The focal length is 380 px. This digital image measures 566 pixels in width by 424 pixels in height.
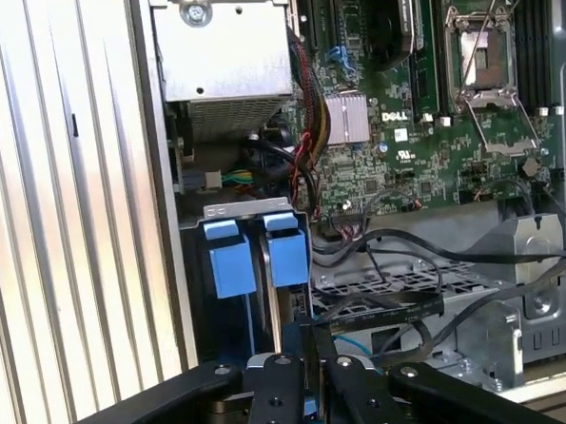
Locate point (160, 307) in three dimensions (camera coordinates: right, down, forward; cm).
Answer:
(-10.8, 8.4, 32.5)

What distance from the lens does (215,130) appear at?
26.4 cm

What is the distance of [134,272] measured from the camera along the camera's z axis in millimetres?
320

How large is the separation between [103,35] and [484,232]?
1.370 ft

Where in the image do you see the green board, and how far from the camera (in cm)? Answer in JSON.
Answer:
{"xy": [418, 132], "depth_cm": 37.1}

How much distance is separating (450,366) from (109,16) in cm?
38.8

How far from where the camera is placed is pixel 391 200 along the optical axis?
36.7cm

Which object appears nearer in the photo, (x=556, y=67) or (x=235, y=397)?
(x=235, y=397)

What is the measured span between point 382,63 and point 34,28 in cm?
28.4

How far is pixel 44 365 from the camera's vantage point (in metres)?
0.30

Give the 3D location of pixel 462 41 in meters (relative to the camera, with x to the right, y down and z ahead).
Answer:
(0.178, -0.169, 0.378)

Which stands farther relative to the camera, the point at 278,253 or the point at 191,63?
the point at 278,253

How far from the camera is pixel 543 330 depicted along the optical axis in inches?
12.47

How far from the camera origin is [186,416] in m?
0.10

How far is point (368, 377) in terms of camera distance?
10.4 cm

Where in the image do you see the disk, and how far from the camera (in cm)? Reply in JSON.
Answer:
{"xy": [273, 302], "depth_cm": 20.3}

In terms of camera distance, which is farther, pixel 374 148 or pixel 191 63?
pixel 374 148

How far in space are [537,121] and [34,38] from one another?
487 millimetres

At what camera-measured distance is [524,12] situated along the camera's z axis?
39.4 centimetres
